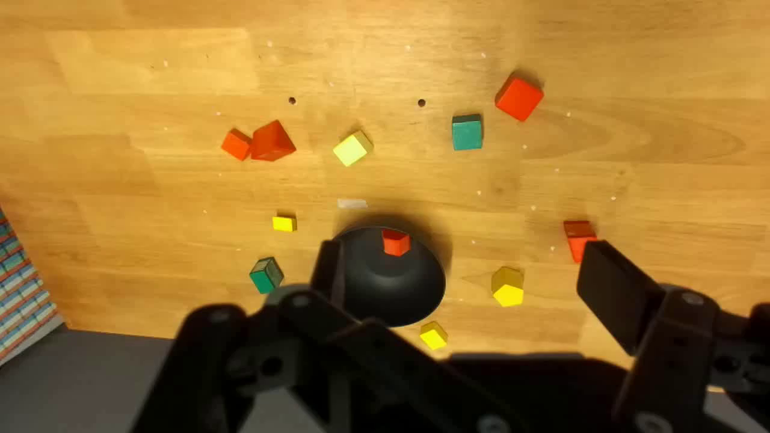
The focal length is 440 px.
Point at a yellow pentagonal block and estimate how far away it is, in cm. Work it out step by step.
Pixel: (508, 288)
Opposite edges: (507, 266), (507, 306)
Apparent size = 306 - 266 = 40 px
Real size ≈ 5.4 cm
Depth = focal length × real size / apparent size = 440 × 5.4 / 40 = 59.4 cm
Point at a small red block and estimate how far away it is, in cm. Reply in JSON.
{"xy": [396, 244], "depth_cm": 57.8}
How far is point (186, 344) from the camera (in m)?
0.095
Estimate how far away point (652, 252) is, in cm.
57.9
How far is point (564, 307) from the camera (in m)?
0.648
